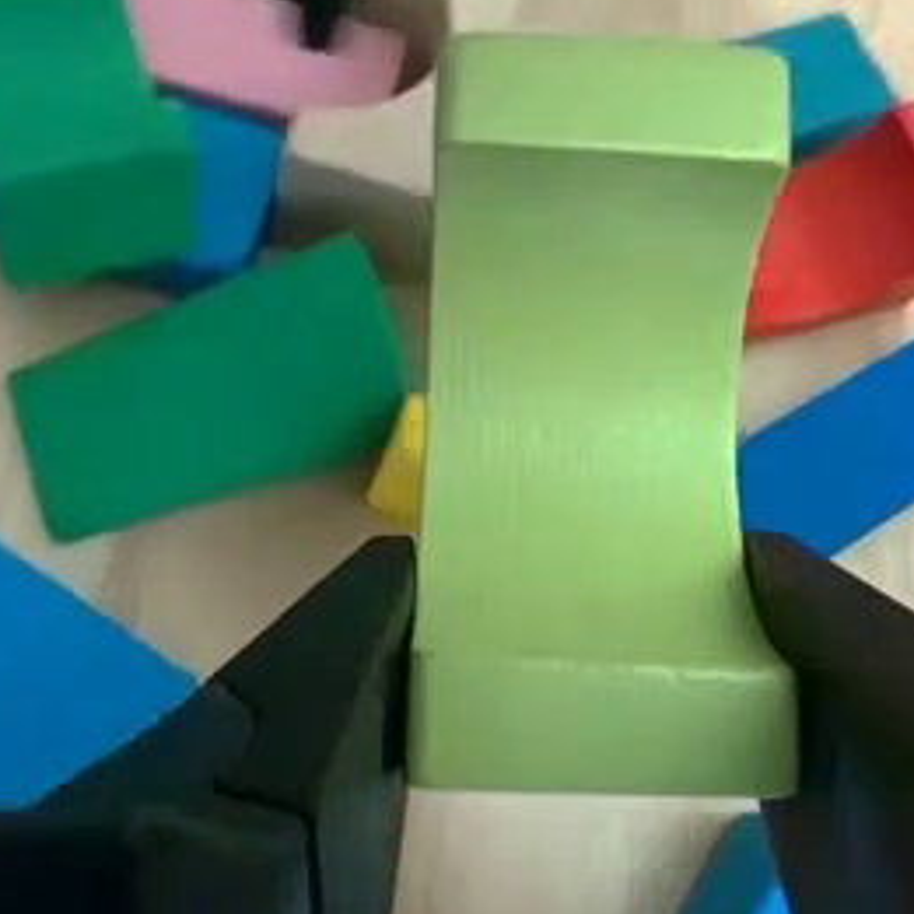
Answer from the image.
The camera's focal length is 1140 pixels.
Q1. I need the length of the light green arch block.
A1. Looks like 2.3 inches.

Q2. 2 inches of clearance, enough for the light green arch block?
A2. yes

